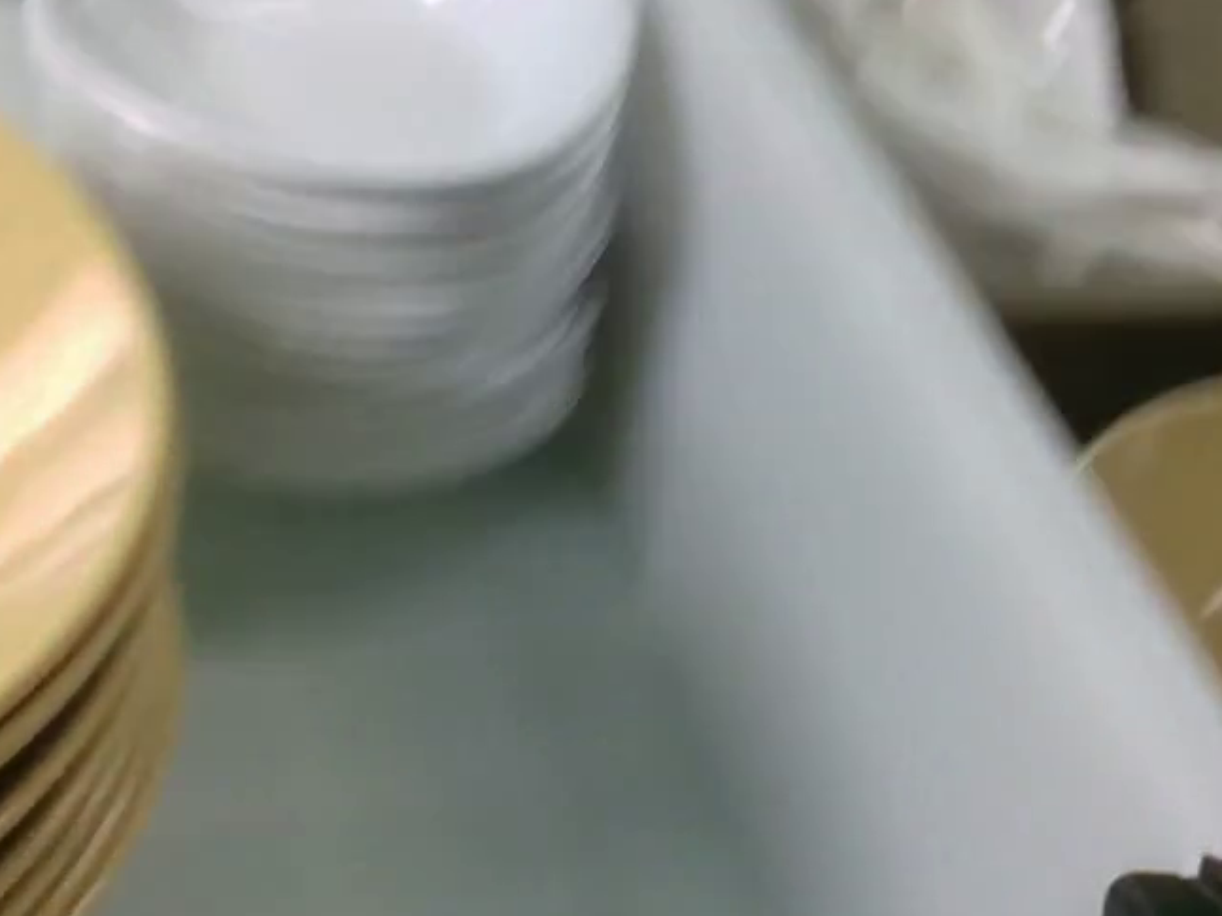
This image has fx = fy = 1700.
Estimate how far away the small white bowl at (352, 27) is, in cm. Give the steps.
Physical span ~ 13.0 cm
Edge pixels: (29, 12), (634, 44)
Span in the image = sqrt((634 - 29)**2 + (44 - 12)**2) = 606 px
Depth = focal length * physical span / span in the image = 1700 * 13.0 / 606 = 36.5 cm
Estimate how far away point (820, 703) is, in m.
0.37
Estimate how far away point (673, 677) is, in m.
0.44
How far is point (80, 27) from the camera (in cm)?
37.1
